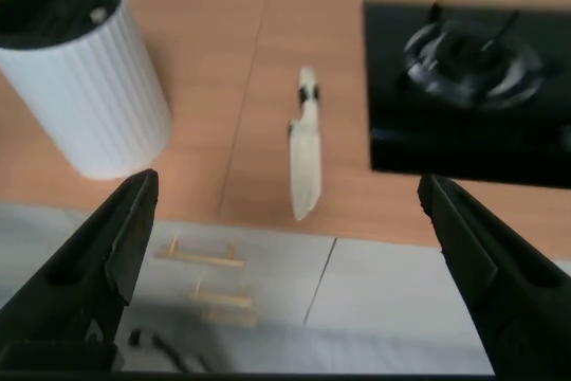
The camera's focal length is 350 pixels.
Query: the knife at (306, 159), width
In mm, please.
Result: 43 mm
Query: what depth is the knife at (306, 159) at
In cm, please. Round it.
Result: The camera is 47 cm from the knife at (306, 159).
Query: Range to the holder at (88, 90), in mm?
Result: I'd say 342 mm.
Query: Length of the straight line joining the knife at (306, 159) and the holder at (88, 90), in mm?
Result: Around 273 mm.
